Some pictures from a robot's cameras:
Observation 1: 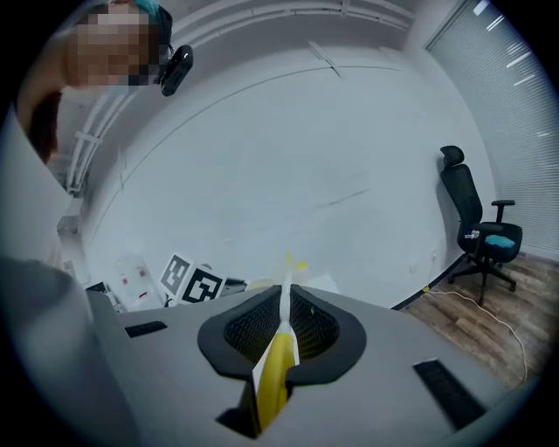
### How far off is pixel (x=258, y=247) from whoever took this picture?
33.0 inches

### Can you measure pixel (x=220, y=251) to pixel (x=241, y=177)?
20.4 inches

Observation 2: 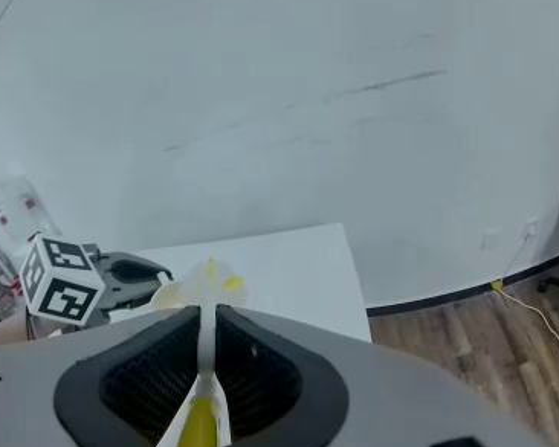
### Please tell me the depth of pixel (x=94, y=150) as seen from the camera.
30.1 inches

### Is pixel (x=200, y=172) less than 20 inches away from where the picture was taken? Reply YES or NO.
NO

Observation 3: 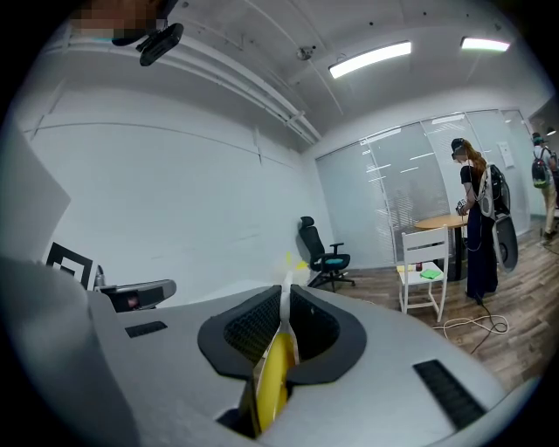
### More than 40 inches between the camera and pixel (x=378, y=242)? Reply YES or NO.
YES

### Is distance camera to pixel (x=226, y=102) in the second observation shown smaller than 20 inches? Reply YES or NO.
NO

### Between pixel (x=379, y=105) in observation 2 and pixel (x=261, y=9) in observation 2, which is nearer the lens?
pixel (x=261, y=9) in observation 2

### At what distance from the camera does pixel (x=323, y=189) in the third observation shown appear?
104.3 inches

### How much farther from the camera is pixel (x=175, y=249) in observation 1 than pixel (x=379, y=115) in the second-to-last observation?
7.5 inches

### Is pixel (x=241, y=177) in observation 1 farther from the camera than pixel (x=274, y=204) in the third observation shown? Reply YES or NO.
NO

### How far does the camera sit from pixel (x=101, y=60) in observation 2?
21.8 inches

